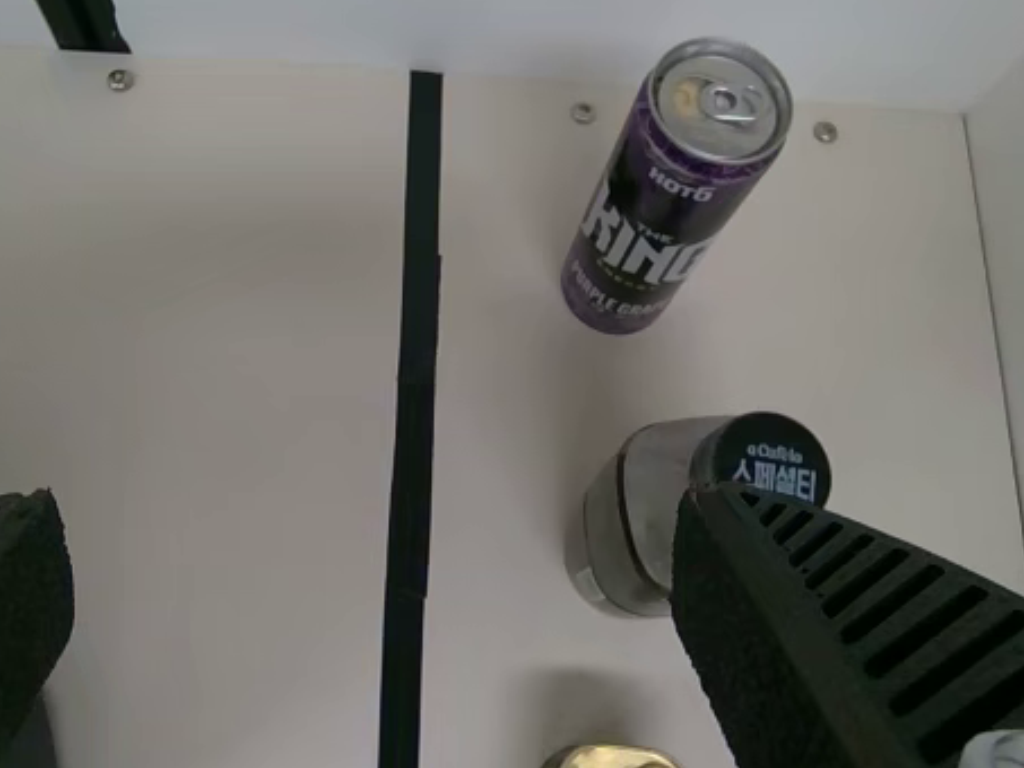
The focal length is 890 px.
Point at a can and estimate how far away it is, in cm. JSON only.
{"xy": [708, 123], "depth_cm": 32.2}
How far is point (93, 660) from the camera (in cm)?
40.0
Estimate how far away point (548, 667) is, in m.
0.412
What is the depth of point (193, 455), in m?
0.428
